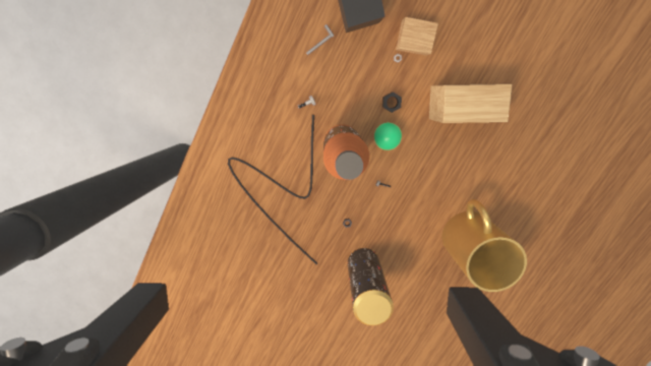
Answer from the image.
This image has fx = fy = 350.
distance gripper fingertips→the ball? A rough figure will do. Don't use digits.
Four hundred five millimetres
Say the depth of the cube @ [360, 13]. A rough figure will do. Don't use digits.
Four hundred forty-six millimetres
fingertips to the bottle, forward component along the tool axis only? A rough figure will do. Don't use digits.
Two hundred sixty-nine millimetres
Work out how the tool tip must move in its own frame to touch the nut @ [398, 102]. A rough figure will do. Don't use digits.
Right one hundred four millimetres, then up fifty-three millimetres, then forward four hundred twenty-three millimetres
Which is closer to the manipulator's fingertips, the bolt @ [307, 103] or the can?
The can
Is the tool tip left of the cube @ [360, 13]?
Yes
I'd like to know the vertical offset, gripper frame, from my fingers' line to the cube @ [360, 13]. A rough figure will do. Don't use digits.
Up one hundred sixty-two millimetres
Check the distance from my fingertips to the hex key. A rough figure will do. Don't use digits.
Four hundred forty-eight millimetres
